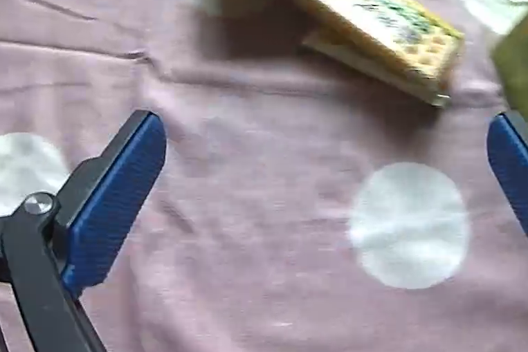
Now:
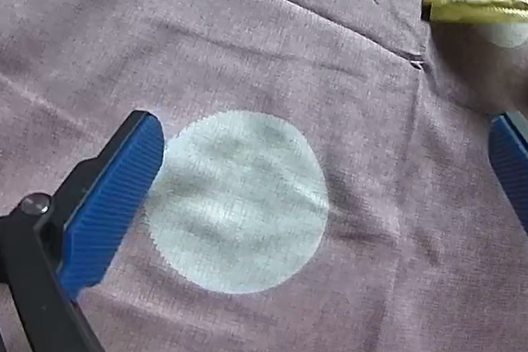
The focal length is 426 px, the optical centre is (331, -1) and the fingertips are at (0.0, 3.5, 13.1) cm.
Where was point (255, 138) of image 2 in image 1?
[15, 151]
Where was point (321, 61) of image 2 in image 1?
[56, 82]
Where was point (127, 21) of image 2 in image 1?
out of view
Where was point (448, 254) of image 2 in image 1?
[203, 221]
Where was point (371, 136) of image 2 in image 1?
[103, 129]
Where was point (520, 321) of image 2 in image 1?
[325, 281]
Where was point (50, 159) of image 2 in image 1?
out of view
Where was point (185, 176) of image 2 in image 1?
out of view
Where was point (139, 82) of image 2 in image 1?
out of view
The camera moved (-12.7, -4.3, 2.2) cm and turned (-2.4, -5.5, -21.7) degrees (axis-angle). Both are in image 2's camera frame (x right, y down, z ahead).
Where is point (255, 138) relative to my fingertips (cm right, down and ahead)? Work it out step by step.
Match in image 1: (15, 151)
Lens distortion: too large to triangulate
Depth by eye ≈ 15.2 cm
Right of the camera ≈ -2.9 cm
Down from the camera ≈ 5.2 cm
From the fingertips = (right, down, depth) - fingertips = (-2.9, 5.2, 15.2) - (0.0, 3.5, 13.1) = (-2.9, 1.7, 2.1) cm
Between the fingers? no
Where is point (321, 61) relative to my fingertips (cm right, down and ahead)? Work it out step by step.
Match in image 1: (56, 82)
Lens distortion: too large to triangulate
Depth by eye ≈ 17.8 cm
Right of the camera = (x - centre x) × depth / focal length = (321 - 331) × 17.8 / 426 = -0.4 cm
Down from the camera = (y - centre y) × depth / focal length = (61 - (-1)) × 17.8 / 426 = 2.6 cm
From the fingertips = (right, down, depth) - fingertips = (-0.4, 2.6, 17.8) - (0.0, 3.5, 13.1) = (-0.4, -0.9, 4.7) cm
Between the fingers? no
